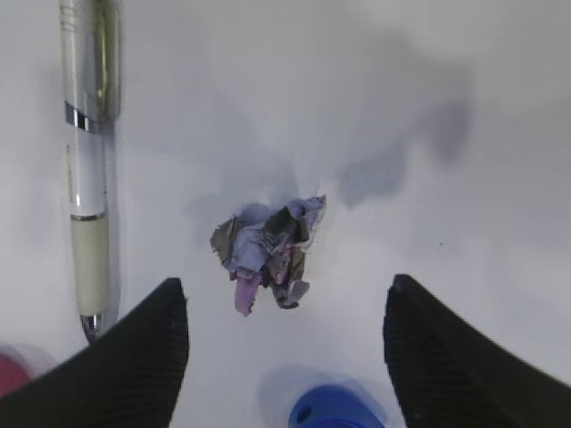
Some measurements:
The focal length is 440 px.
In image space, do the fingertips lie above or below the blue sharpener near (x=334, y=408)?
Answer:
Above
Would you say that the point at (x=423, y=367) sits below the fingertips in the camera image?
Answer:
Yes
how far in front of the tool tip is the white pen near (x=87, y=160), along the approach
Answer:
5.1 cm
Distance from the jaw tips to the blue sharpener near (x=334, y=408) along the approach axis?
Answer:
2.4 cm
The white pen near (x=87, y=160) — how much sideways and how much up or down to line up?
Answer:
Left 6.9 cm and up 2.0 cm
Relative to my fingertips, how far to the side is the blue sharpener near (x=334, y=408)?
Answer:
Right 2.0 cm
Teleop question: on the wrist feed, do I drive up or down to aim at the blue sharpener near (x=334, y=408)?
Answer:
Down
